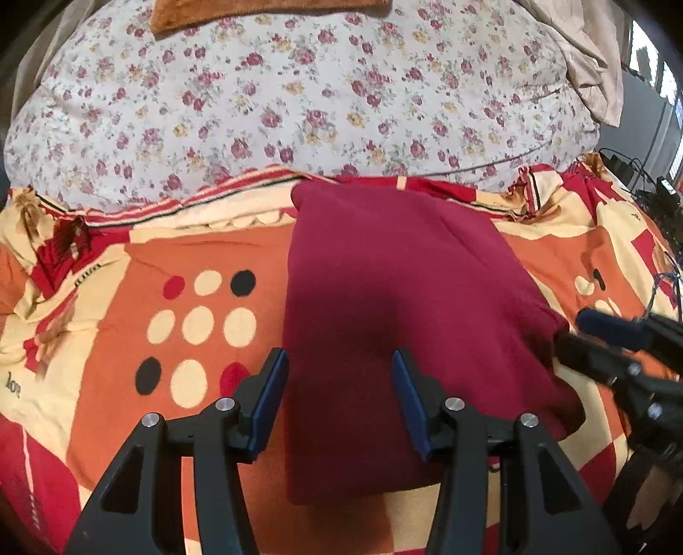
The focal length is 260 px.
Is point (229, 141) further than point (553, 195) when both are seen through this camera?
No

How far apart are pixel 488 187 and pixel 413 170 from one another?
0.15m

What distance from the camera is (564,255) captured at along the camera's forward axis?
0.29 m

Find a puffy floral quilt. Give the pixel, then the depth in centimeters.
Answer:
(298, 98), 29.2 centimeters

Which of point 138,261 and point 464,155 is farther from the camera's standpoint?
point 464,155

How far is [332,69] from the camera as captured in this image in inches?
11.09

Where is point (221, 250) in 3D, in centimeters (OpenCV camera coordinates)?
(-13.1, -3.8, 26.2)

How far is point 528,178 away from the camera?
14.18 inches

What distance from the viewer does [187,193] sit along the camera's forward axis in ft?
1.02

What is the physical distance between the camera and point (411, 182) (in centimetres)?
34.3

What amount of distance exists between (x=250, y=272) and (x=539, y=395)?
0.24 metres

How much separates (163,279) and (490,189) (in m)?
0.50

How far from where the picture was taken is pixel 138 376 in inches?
5.96

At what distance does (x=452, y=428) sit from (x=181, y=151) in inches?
16.29

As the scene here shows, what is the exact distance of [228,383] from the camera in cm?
15.7

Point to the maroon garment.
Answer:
(384, 299)

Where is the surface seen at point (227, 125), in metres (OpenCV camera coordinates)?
(-0.157, -0.221, 0.287)

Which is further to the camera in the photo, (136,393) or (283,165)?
(283,165)

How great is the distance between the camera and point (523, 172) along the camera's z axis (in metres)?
0.37

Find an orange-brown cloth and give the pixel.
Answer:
[255,4]
